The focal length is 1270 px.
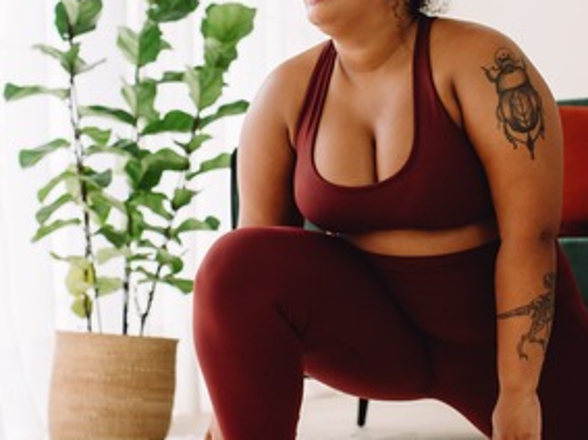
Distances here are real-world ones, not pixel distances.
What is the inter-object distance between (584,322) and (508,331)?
0.17 meters

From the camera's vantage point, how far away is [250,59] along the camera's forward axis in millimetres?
4634

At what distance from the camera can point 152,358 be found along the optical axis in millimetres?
3016

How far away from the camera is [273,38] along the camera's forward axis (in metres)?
4.86

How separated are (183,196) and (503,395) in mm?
1796

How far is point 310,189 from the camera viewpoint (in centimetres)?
166

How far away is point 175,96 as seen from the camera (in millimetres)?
4079

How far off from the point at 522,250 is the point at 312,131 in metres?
0.33

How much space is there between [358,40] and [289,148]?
0.63 ft

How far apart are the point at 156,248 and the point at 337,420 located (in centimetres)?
99

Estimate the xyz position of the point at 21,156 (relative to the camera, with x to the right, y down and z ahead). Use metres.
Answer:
(-0.64, -0.15, 3.03)

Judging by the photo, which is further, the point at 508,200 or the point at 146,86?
the point at 146,86

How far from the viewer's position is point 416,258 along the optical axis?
5.38ft

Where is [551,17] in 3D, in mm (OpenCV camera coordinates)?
(1200, -942, 5907)

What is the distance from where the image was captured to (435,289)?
5.37 ft

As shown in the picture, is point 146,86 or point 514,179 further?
point 146,86

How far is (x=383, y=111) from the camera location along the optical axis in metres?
1.63

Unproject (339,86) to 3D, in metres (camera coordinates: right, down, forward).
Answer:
(0.06, -0.18, 1.70)

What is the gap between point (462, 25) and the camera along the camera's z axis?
5.42 feet

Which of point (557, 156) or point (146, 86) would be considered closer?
point (557, 156)

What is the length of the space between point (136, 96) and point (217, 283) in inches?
65.7
